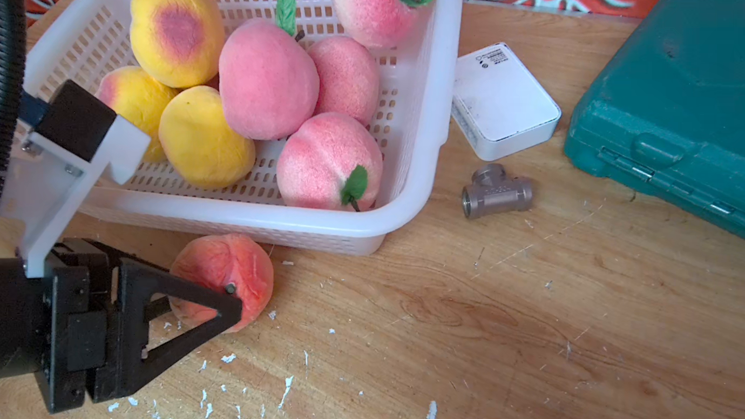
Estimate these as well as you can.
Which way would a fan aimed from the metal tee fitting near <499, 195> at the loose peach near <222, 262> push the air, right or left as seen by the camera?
left
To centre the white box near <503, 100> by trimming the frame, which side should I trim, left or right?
left
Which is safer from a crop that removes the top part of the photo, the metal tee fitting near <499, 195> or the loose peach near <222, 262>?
the loose peach
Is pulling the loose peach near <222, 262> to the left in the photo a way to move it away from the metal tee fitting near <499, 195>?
yes
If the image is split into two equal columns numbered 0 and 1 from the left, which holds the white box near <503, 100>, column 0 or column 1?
column 1
